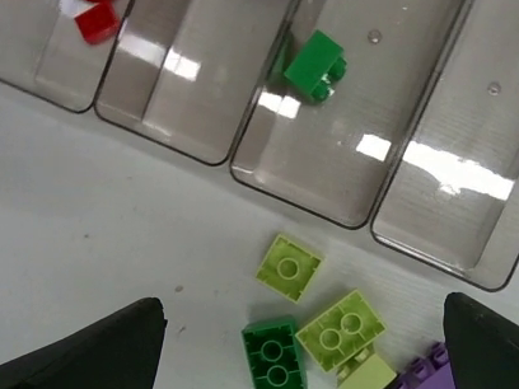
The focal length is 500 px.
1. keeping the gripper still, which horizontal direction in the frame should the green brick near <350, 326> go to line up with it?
left
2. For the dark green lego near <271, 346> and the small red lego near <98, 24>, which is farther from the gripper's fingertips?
the small red lego
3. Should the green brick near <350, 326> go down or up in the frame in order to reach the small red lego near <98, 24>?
up
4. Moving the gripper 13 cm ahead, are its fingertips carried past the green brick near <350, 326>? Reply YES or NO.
YES
